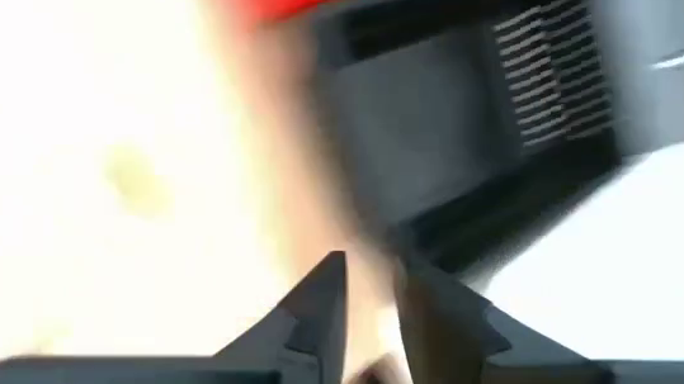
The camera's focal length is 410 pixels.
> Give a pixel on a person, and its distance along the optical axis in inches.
I can't answer that: there isn't a person in the photo.
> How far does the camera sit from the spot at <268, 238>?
Roughly 13.8 inches.
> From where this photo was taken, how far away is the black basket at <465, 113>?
The black basket at <465, 113> sits about 15.8 inches away.
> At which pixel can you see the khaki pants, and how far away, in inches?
I don't see any khaki pants in this image.
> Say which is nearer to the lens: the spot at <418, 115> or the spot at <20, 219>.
The spot at <20, 219> is in front.
